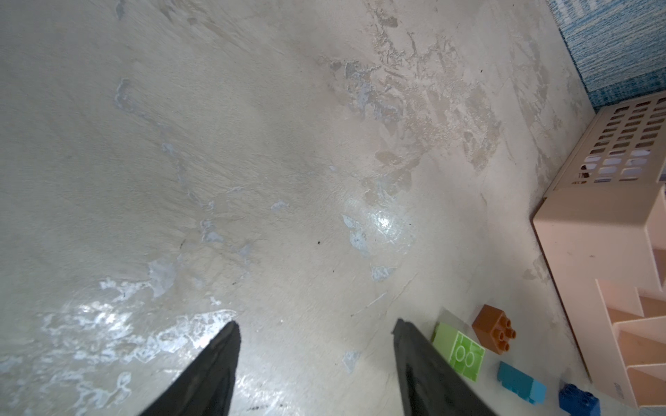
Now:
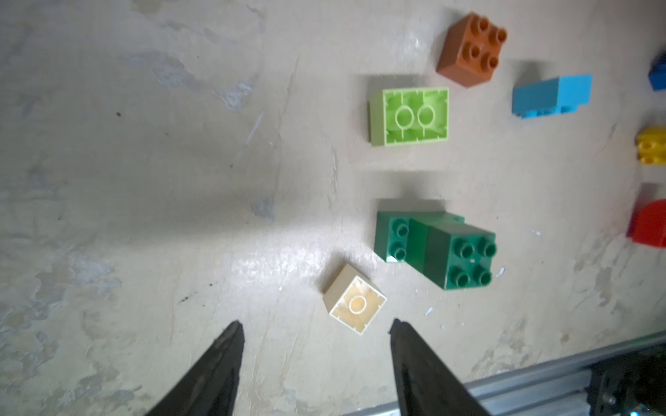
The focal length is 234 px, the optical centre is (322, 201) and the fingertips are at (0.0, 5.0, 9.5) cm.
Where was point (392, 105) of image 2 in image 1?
[455, 340]
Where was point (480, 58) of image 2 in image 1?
[501, 340]
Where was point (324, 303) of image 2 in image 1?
out of view
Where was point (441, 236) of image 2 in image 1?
out of view
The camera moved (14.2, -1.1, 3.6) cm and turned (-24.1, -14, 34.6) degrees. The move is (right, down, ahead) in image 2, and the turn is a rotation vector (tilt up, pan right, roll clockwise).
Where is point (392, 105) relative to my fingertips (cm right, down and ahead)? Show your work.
In image 1: (455, 340)
Lens distortion: small
Without the rotation = (455, 340) rotated by (24.1, 14, -34.6) degrees = (564, 123)
Disparity in x = 564 - 392 = 172 px
Pixels from centre = 564 - 322 = 242 px
Depth = (focal length * move right - pixels from centre * move ahead) / disparity = (234 * 14.2 - 242 * 3.6) / 172 = (3322.8 - 871.2) / 172 = 2451.6 / 172 = 14.3 cm
Right of the camera ~ 4.3 cm
Down from the camera ~ -5.5 cm
From the fingertips = (right, down, depth) - fingertips = (4.3, -5.5, 14.3) - (0.0, 5.0, 9.5) = (4.3, -10.5, 4.8) cm
Between the fingers? no
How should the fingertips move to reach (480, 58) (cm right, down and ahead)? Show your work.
In image 1: (501, 340)
Lens distortion: small
Without the rotation = (501, 340) rotated by (24.1, 14, -34.6) degrees = (629, 89)
Disparity in x = 629 - 480 = 149 px
Pixels from centre = 629 - 322 = 307 px
Depth = (focal length * move right - pixels from centre * move ahead) / disparity = (234 * 14.2 - 307 * 3.6) / 149 = (3322.8 - 1105.2) / 149 = 2217.6 / 149 = 14.9 cm
Right of the camera ~ 10.2 cm
Down from the camera ~ -8.6 cm
From the fingertips = (right, down, depth) - fingertips = (10.2, -8.6, 14.9) - (0.0, 5.0, 9.5) = (10.2, -13.6, 5.4) cm
Between the fingers? no
